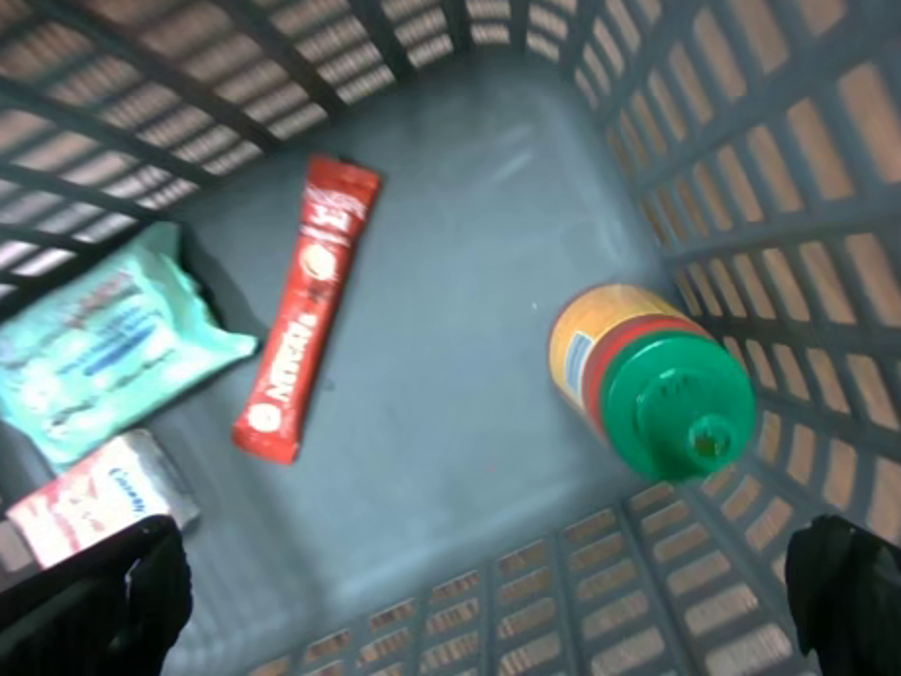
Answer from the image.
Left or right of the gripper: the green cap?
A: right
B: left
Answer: A
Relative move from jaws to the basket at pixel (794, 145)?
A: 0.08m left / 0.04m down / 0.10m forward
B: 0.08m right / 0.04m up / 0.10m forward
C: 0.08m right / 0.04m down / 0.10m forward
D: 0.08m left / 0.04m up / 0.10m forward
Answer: B
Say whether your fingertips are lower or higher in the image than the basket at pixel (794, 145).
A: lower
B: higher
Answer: A
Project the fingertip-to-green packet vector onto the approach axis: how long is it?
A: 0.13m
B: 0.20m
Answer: B
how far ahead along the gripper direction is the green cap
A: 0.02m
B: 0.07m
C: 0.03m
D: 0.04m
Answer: B
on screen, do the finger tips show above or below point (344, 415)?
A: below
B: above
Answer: A
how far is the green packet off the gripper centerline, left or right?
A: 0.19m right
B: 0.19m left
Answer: B
